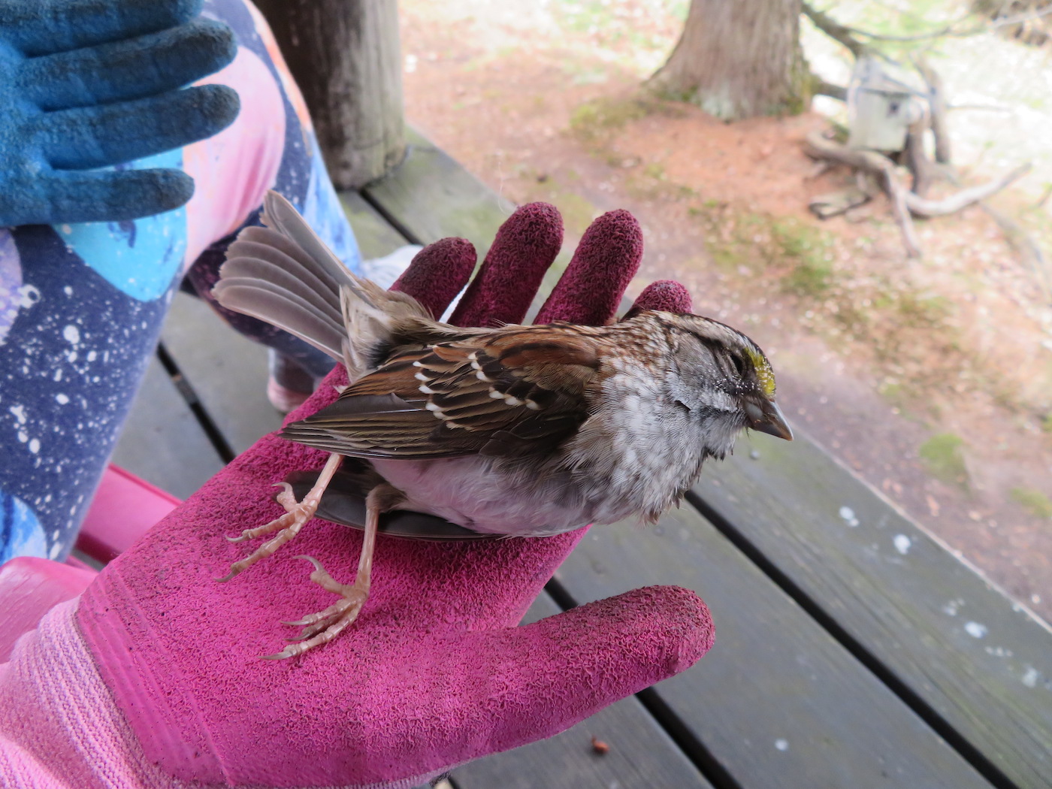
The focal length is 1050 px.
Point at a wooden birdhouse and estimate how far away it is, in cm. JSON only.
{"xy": [881, 108], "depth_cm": 356.6}
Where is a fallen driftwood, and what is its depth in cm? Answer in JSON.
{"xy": [894, 188], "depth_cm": 340.9}
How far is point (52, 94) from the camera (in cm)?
123.3
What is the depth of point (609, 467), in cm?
122.1
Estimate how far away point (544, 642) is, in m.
1.134
